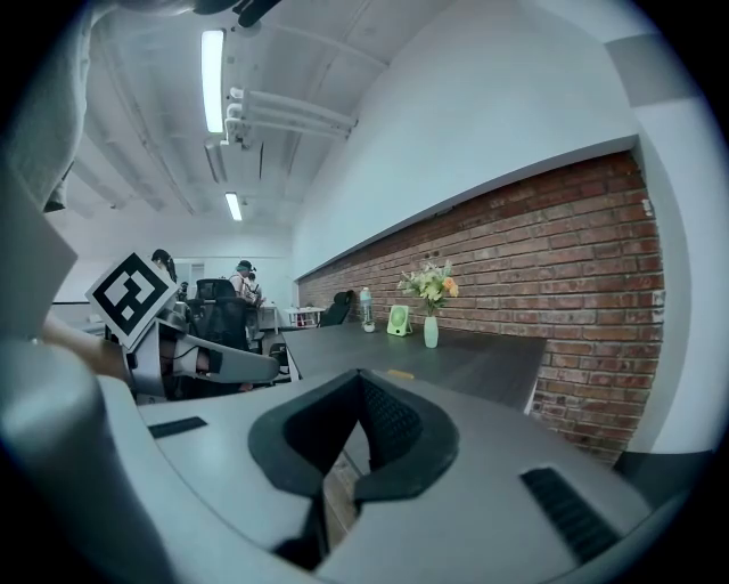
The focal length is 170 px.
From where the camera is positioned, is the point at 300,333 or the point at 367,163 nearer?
the point at 300,333

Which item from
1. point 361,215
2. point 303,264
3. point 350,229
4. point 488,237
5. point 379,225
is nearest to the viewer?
point 488,237

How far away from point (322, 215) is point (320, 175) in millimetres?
827

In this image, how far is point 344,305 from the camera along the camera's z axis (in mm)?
1777

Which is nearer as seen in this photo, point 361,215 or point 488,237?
point 488,237

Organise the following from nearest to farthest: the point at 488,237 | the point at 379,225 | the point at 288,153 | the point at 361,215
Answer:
the point at 488,237 → the point at 379,225 → the point at 361,215 → the point at 288,153

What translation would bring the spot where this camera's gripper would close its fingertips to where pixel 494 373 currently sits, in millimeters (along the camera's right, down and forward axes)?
(371, 185, 269)

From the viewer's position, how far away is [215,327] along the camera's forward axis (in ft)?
3.487

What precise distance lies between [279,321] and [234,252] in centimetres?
235.7

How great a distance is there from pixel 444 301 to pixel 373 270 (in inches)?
40.38

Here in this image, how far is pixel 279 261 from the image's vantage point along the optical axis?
470.6 cm

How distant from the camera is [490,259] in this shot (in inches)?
28.05

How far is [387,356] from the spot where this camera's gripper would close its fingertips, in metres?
0.561

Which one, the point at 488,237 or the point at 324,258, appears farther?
the point at 324,258

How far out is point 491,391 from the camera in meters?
0.304

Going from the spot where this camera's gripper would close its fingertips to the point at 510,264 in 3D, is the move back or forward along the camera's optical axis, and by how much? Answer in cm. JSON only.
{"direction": "forward", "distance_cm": 52.1}

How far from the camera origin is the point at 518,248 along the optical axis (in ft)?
1.940

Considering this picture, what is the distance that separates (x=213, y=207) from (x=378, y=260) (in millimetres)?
4742

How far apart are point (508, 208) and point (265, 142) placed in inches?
120.99

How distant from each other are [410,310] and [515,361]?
0.794 meters

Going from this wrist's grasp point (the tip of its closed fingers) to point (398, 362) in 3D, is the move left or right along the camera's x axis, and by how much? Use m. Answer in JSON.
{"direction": "right", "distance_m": 0.129}

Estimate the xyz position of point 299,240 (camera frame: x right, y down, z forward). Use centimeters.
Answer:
(-155.5, -114.8, 396.4)

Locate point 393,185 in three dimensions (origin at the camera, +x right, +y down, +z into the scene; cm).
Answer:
(21.2, -70.4, 107.7)

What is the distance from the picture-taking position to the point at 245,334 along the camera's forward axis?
121.8cm

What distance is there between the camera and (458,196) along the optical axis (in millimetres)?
718

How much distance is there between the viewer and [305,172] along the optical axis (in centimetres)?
268.0

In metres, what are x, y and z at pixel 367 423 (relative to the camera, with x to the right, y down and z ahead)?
(0.003, 0.085, 0.090)
